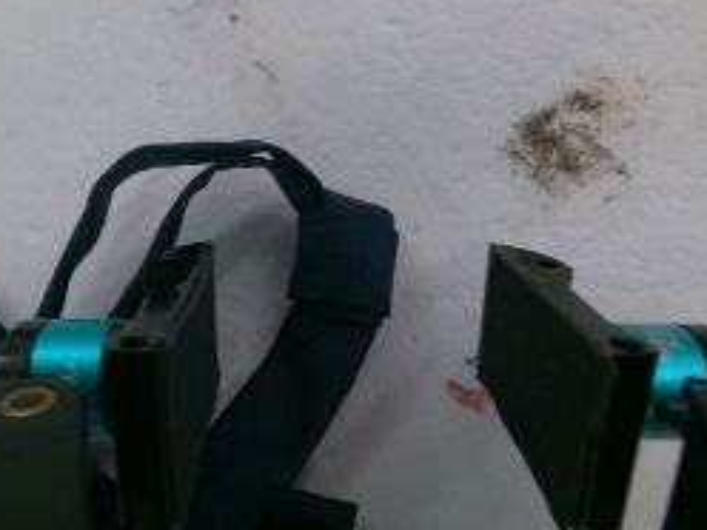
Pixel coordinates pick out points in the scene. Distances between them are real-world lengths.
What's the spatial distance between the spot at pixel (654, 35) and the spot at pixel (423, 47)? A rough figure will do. 5 centimetres
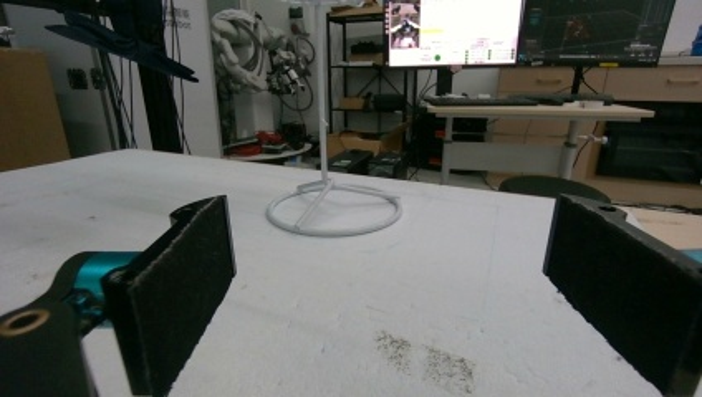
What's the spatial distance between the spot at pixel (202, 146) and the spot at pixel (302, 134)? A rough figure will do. 98 centimetres
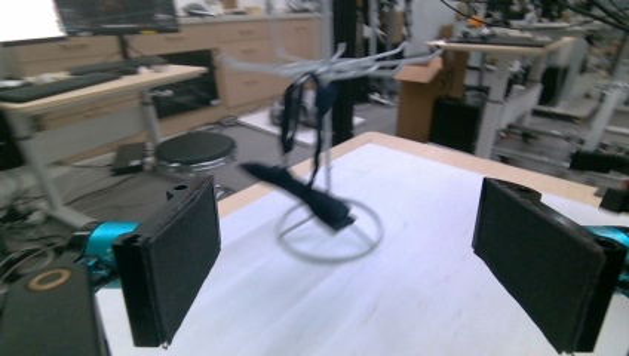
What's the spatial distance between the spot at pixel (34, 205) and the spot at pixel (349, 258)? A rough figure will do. 189 centimetres
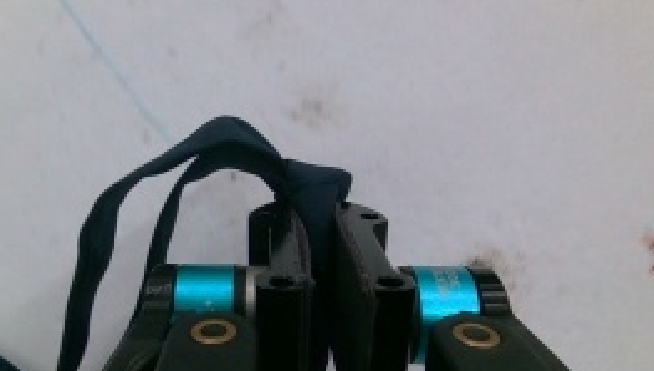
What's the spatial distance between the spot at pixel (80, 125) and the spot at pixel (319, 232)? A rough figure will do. 10 centimetres
